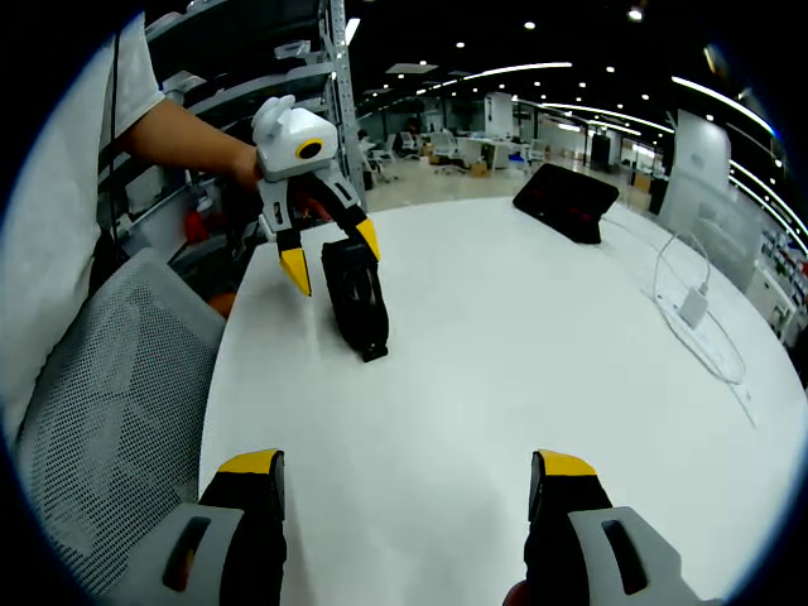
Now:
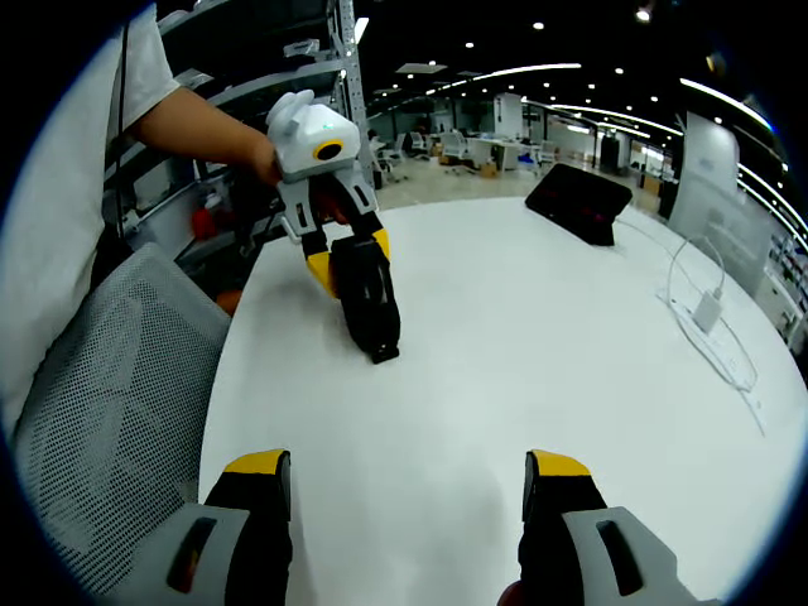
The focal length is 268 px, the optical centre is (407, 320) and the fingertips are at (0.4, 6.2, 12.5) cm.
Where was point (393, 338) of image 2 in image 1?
[383, 337]
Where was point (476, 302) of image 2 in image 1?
[464, 302]
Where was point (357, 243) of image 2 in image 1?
[348, 246]
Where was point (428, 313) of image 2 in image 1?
[417, 313]
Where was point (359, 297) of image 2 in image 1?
[348, 298]
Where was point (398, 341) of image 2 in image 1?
[387, 340]
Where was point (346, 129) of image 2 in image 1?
[325, 129]
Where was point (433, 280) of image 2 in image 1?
[422, 281]
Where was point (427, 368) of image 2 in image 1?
[415, 367]
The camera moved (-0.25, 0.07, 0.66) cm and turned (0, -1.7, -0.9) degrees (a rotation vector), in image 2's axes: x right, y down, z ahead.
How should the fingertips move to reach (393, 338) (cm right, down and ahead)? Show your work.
In image 1: (383, 337)
Lens distortion: small
Corrected for the turn = (383, 337) rotated by (0, 1.7, 0.9) degrees = (391, 337)
Parallax in x = 391 - 393 = -2 px, too small to triangulate
Depth by eye ~ 22.5 cm
Right of the camera = (x - centre x) * depth / focal length = (393 - 407) * 22.5 / 268 = -1.2 cm
Down from the camera = (y - centre y) * depth / focal length = (338 - 320) * 22.5 / 268 = 1.5 cm
From the fingertips = (right, down, depth) - fingertips = (-1.2, 1.5, 22.5) - (0.4, 6.2, 12.5) = (-1.6, -4.7, 10.0) cm
Between the fingers? no
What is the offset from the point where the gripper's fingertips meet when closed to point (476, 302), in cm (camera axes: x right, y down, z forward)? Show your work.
In image 1: (464, 302)
Lens distortion: small
Corrected for the turn = (464, 302) rotated by (0, 1.7, 0.9) degrees = (473, 303)
Parallax in x = 473 - 476 = -3 px, too small to triangulate
Depth by eye ~ 27.0 cm
Right of the camera ~ 7.1 cm
Down from the camera ~ -1.9 cm
From the fingertips = (right, down, depth) - fingertips = (7.1, -1.9, 27.0) - (0.4, 6.2, 12.5) = (6.7, -8.1, 14.5) cm
Between the fingers? no
